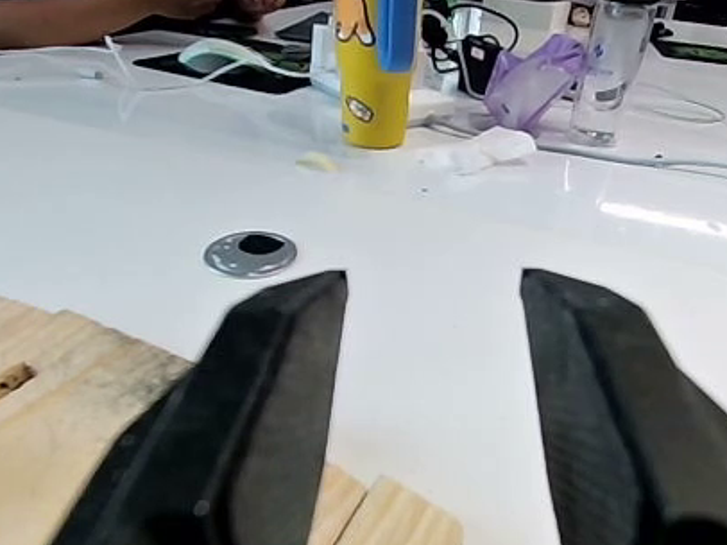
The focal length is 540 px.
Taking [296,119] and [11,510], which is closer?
[11,510]

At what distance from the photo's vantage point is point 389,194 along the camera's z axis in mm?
473

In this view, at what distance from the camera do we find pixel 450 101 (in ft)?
2.271

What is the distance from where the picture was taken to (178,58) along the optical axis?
2.748 ft

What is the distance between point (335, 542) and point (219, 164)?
39.6 cm

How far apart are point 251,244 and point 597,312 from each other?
1.074 ft

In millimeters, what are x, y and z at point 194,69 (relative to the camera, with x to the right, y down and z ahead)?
(-233, -282, 780)

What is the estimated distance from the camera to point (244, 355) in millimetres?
69

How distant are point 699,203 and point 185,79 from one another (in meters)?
0.641

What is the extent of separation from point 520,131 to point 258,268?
359 millimetres

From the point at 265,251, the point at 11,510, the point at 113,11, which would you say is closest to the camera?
the point at 11,510

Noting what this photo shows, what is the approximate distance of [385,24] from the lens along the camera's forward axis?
0.486m

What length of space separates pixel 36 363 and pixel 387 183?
0.319 meters

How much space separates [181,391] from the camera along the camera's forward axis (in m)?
0.066

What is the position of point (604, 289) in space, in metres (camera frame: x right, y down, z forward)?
(0.035, 0.003, 0.077)

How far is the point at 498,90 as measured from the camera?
61.9 centimetres

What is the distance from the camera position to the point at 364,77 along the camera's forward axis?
0.531 metres

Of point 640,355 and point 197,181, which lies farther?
point 197,181

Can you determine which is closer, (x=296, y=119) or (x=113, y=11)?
(x=296, y=119)

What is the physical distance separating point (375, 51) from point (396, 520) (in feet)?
1.443

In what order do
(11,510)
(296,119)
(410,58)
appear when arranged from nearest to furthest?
(11,510) < (410,58) < (296,119)

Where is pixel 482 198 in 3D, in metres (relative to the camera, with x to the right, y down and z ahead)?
(0.106, -0.066, 0.475)

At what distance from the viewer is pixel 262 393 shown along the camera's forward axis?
6.5 centimetres
